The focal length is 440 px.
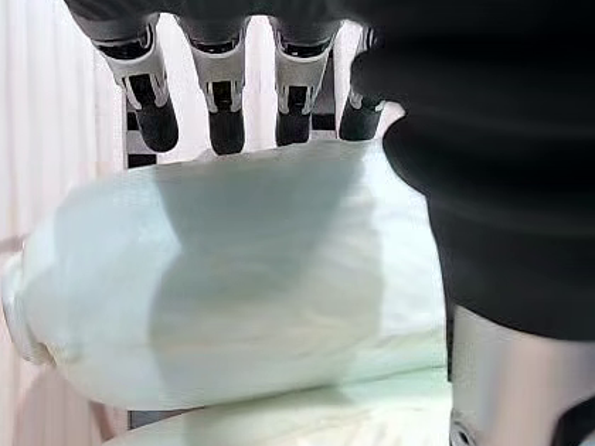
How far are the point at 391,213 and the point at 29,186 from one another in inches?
5.67

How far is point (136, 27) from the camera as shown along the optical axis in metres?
0.10

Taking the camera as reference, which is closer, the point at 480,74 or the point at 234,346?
the point at 480,74

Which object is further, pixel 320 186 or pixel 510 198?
pixel 320 186

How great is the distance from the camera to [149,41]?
0.391 feet

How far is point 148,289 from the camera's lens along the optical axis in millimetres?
96

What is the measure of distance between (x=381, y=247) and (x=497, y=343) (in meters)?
0.05

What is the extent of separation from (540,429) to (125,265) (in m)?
0.08

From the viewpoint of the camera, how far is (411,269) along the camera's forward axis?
110 mm

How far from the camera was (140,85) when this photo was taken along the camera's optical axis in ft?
0.43

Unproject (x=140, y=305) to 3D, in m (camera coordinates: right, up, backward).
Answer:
(-0.035, -0.018, -0.095)

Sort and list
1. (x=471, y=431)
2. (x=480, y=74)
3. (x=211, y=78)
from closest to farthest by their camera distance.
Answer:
(x=480, y=74)
(x=471, y=431)
(x=211, y=78)

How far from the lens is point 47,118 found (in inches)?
6.88

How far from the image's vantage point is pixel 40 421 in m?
0.17

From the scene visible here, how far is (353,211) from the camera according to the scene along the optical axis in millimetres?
112

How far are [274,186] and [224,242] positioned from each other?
0.02 m

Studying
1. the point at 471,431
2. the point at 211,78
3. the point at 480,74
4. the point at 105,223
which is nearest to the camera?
the point at 480,74

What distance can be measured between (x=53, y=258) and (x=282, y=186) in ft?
0.18

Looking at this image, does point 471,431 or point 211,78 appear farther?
point 211,78

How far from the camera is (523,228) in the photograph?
0.174ft

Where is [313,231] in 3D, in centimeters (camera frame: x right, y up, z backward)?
(0.4, -0.2, -10.8)

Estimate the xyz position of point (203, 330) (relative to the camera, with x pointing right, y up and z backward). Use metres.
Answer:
(-0.021, -0.025, -0.098)
